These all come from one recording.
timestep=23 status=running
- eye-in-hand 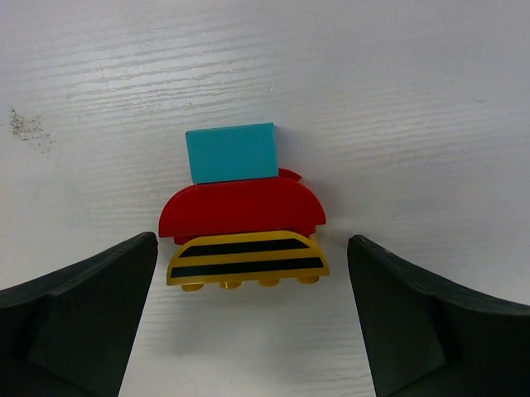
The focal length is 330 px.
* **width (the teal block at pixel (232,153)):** 1.9 cm.
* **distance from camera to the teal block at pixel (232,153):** 11.2 cm.
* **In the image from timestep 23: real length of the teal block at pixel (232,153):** 3.1 cm.
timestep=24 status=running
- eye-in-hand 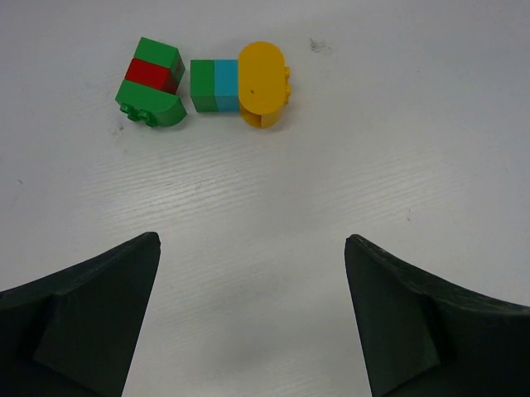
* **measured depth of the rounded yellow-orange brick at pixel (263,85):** 25.6 cm.
